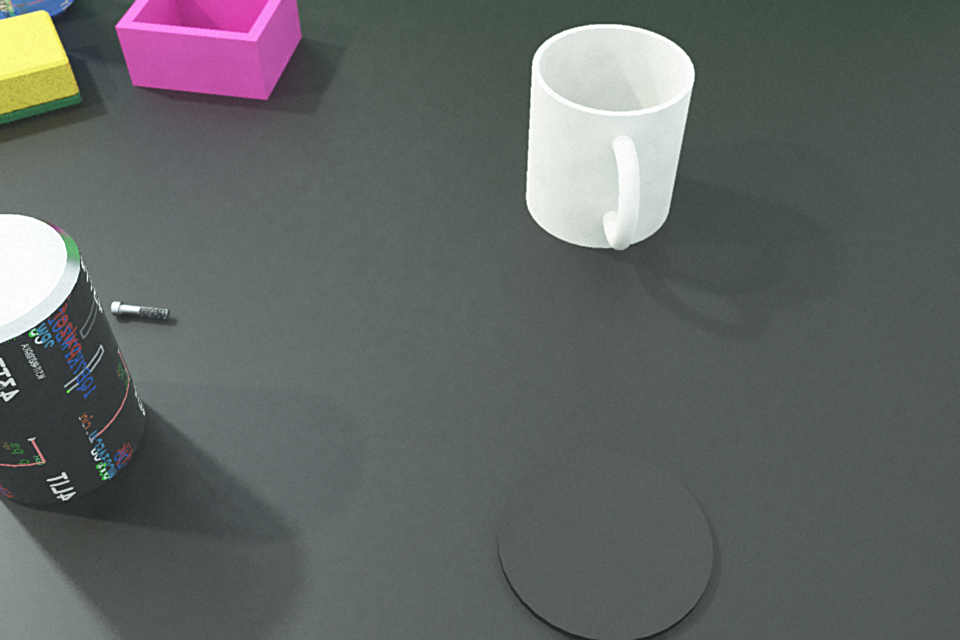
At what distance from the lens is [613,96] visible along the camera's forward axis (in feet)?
1.85

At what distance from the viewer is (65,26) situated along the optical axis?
2.290 feet

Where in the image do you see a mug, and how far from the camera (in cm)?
(606, 140), 49.1 cm

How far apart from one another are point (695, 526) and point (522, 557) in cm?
7.6

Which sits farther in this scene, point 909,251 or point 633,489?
point 909,251

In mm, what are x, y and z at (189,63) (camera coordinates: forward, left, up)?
(628, 186, 164)

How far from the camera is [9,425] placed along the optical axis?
0.39 metres

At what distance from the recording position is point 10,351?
36.2 centimetres

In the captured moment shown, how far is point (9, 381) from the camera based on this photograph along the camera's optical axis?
0.37 m

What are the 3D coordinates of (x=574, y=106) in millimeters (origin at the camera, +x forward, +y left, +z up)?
(484, -47, 105)

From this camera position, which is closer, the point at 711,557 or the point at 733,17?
the point at 711,557

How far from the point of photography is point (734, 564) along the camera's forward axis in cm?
41.4

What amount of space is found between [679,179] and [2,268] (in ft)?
1.22

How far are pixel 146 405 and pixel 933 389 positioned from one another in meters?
0.38

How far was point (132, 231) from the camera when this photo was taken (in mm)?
553

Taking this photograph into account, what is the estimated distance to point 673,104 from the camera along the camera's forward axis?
487 mm

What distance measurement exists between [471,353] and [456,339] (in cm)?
1.2
